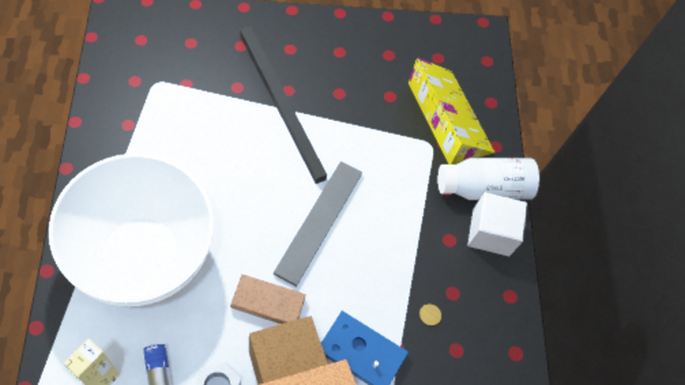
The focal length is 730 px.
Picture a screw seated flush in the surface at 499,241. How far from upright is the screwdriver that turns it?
~88°.
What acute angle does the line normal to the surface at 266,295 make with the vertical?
~0°.
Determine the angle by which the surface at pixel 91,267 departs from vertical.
~44°.
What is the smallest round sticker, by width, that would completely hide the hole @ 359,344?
~1.4cm.
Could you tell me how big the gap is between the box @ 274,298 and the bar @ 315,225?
~0.8cm.
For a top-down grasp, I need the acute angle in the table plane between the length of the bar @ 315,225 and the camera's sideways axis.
~63°.
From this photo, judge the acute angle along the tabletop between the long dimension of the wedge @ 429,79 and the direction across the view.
~69°.
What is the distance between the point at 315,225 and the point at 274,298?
~9.2cm.
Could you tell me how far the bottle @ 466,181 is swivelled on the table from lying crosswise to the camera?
~4°.
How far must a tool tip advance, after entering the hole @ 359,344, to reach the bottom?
~0.7cm.
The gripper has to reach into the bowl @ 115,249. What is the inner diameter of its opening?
~14.5cm.
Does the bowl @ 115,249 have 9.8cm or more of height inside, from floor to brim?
No.
